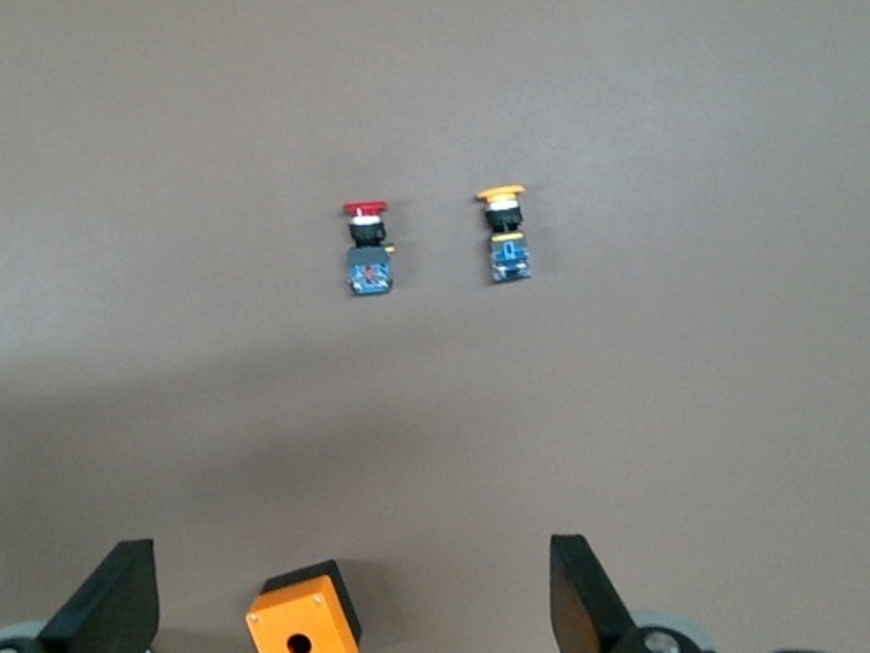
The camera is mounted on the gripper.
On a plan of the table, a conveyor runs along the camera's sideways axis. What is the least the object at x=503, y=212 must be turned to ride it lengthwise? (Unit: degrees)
84 degrees
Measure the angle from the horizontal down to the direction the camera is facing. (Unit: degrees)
83 degrees
